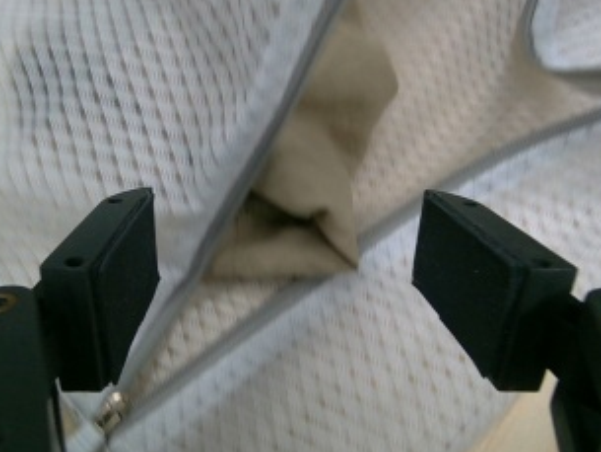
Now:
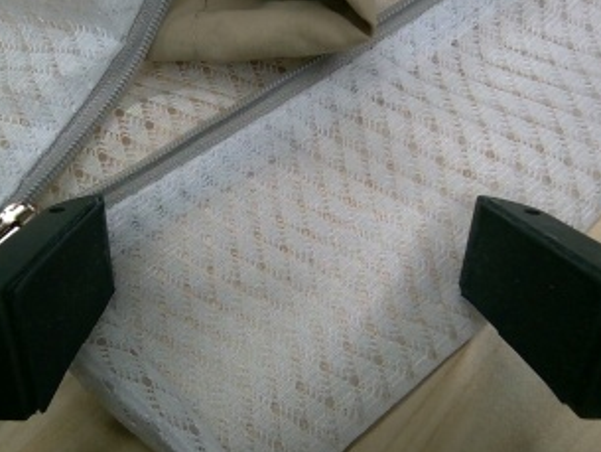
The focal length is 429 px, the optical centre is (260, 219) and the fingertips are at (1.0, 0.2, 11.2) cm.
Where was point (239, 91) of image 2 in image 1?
[263, 293]
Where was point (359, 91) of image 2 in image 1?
[352, 290]
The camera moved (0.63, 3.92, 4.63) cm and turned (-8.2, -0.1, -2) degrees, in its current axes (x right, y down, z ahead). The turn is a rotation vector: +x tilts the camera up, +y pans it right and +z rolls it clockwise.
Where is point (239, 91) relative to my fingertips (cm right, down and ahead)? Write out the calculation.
In image 1: (263, 293)
Lens distortion: small
With the camera's turn undone = (263, 293) rotated by (8.2, 0.1, 2) degrees = (262, 231)
Shift in y = 231 - 91 = 140 px
Pixels from centre = 231 - 219 = 12 px
Depth = (focal length * move down - pixels from centre * move ahead) / shift = (429 * 3.92 - 12 * 4.63) / 140 = (1681.68 - 55.56) / 140 = 1626.12 / 140 = 11.6 cm
Right of the camera = (x - centre x) * depth / focal length = (239 - 260) * 11.6 / 429 = -0.6 cm
Down from the camera = (y - centre y) * depth / focal length = (91 - 219) * 11.6 / 429 = -3.5 cm
From the fingertips = (right, down, depth) - fingertips = (-0.6, -3.5, 11.6) - (1.0, 0.2, 11.2) = (-1.6, -3.7, 0.4) cm
If I closed now, would that point be between the fingertips? no
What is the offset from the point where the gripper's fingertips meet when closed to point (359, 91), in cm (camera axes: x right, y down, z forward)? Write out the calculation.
In image 1: (352, 290)
Lens distortion: small
With the camera's turn undone = (352, 290) rotated by (8.2, 0.1, 2) degrees = (350, 231)
Shift in y = 231 - 91 = 140 px
Pixels from centre = 231 - 219 = 12 px
Depth = (focal length * move down - pixels from centre * move ahead) / shift = (429 * 3.92 - 12 * 4.63) / 140 = (1681.68 - 55.56) / 140 = 1626.12 / 140 = 11.6 cm
Right of the camera = (x - centre x) * depth / focal length = (359 - 260) * 11.6 / 429 = 2.7 cm
Down from the camera = (y - centre y) * depth / focal length = (91 - 219) * 11.6 / 429 = -3.5 cm
From the fingertips = (right, down, depth) - fingertips = (2.7, -3.5, 11.6) - (1.0, 0.2, 11.2) = (1.7, -3.7, 0.4) cm
If I closed now, would that point be between the fingertips? no
